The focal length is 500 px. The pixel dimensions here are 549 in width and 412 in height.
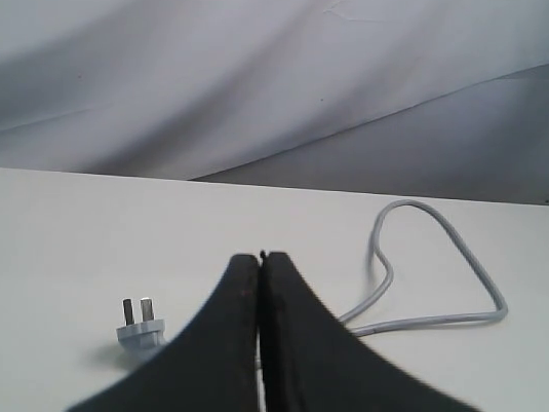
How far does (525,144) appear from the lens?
103.5cm

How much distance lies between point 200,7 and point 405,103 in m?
0.419

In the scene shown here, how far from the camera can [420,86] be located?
37.44 inches

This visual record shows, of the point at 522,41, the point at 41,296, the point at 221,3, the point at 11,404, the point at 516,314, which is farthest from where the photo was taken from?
the point at 522,41

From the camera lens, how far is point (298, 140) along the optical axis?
961 millimetres

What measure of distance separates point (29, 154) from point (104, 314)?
1.870 ft

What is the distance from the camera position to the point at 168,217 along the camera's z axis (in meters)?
0.616

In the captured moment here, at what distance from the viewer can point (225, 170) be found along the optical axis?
0.972m

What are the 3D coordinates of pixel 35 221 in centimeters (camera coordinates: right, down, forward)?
(-27.4, 1.7, 57.5)

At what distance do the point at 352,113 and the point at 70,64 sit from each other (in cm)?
51.2

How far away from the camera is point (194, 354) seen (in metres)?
0.074

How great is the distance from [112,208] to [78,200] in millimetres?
47

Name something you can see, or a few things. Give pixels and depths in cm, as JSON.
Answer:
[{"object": "plug", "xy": [140, 331], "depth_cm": 38.5}]

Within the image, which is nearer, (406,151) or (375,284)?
(375,284)

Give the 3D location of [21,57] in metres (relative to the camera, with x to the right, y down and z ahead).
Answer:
(-0.422, -0.248, 0.820)

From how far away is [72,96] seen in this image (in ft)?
2.822

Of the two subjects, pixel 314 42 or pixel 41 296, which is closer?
pixel 41 296

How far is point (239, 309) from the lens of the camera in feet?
0.291
